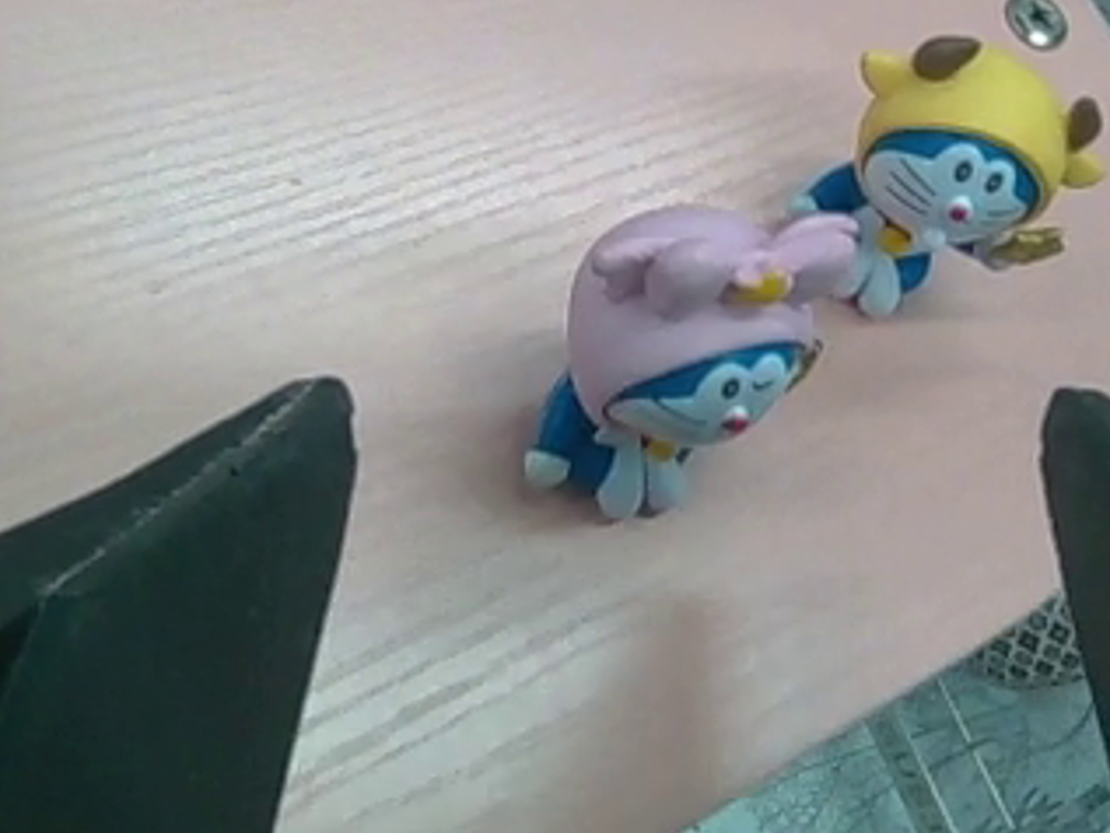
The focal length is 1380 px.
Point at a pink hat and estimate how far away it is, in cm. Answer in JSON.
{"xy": [677, 288], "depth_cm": 14.7}
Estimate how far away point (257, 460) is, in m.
0.122
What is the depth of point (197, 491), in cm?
10.8
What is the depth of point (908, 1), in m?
0.247
